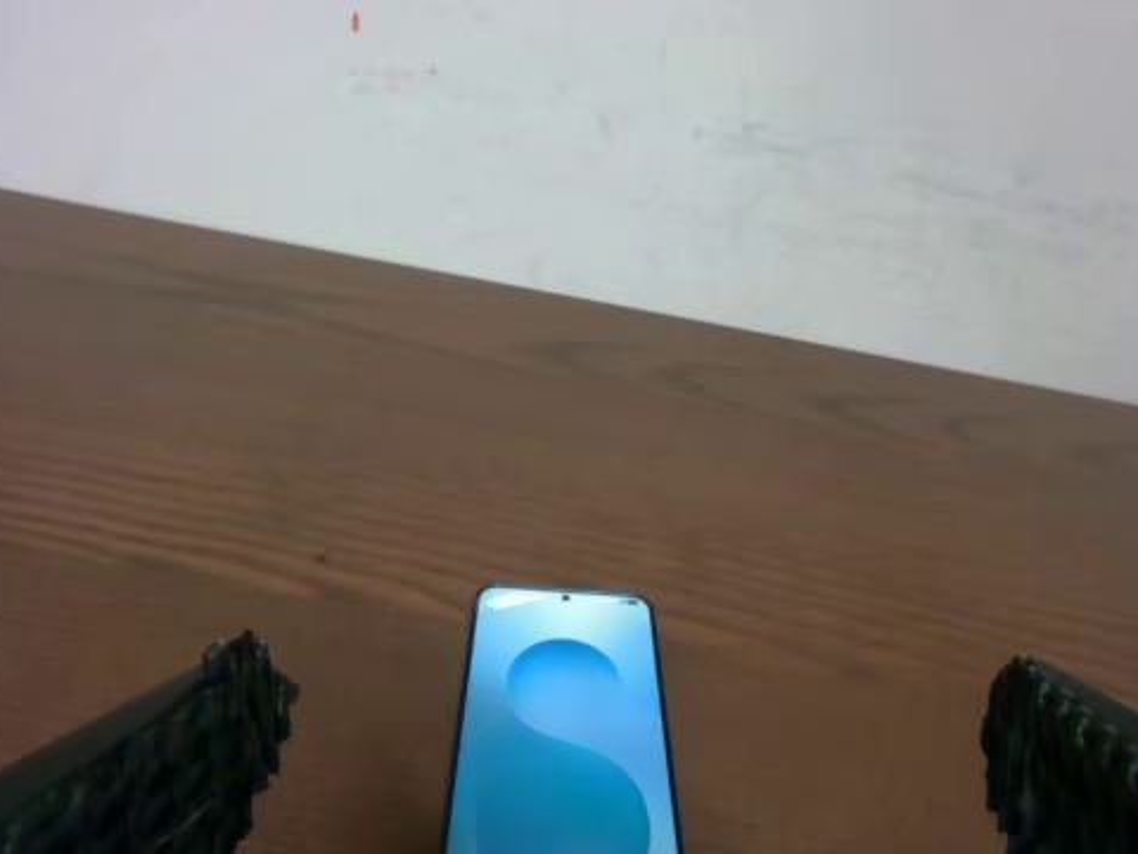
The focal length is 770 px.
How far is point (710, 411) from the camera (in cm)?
50.2
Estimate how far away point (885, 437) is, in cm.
51.7
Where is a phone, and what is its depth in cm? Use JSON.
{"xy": [563, 779], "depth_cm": 25.4}
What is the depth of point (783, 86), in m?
0.529
